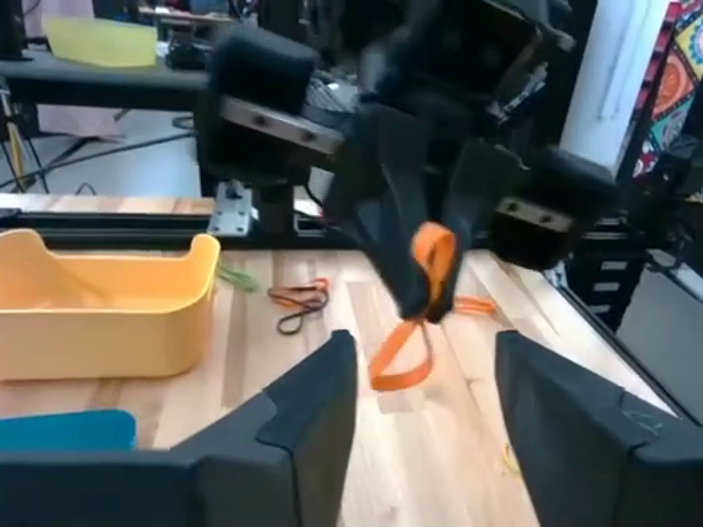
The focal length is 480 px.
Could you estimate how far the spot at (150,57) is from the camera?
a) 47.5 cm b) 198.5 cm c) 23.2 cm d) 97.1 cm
d
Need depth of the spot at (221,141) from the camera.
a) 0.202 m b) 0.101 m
a
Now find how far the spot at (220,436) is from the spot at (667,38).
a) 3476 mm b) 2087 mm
a
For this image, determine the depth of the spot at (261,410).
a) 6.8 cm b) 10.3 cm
a
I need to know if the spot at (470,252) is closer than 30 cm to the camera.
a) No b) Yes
a
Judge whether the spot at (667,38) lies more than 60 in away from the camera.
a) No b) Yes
b
